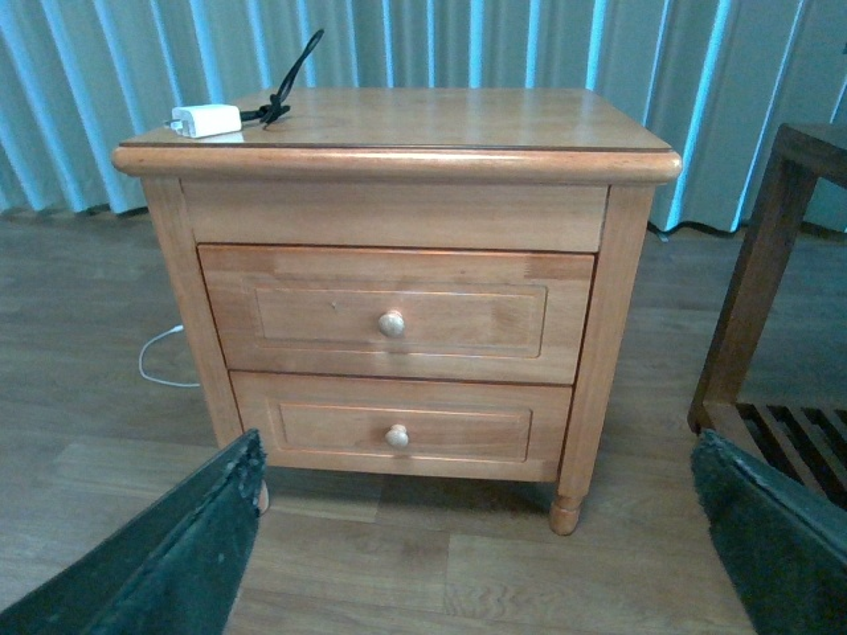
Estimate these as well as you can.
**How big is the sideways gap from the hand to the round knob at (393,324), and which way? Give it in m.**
Left: 0.04 m.

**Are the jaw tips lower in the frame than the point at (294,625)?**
No.

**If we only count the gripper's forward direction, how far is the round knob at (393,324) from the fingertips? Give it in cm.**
37 cm.

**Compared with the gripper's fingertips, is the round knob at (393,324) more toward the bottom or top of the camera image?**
Top.

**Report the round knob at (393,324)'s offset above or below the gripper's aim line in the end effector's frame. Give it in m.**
Down: 0.19 m.

